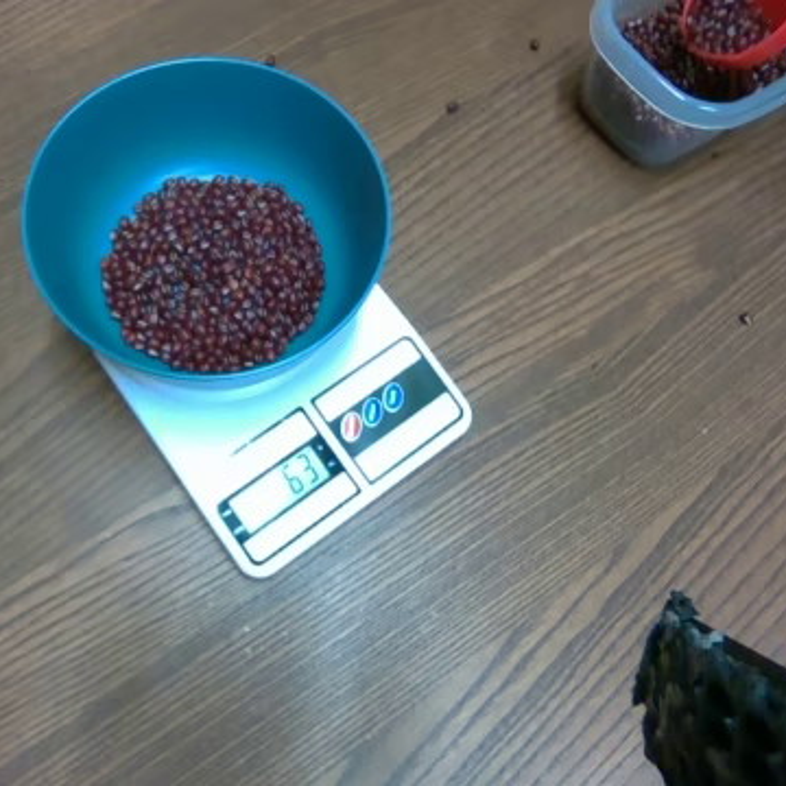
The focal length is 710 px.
[INFO] forward reach from the fingertips to the bowl @ [206, 153]: 33.7 centimeters
[INFO] Image-frame vertical shift to point the gripper at the bowl @ [206, 153]: up
[INFO] forward fingertip travel left to the tub @ [638, 110]: 38.8 centimeters
[INFO] wrist image vertical delta from the gripper's centerline to the tub @ [638, 110]: 4.0 centimeters up
[INFO] side offset from the gripper to the tub @ [638, 110]: 19.7 centimeters right
[INFO] gripper lateral delta to the bowl @ [206, 153]: 5.9 centimeters left
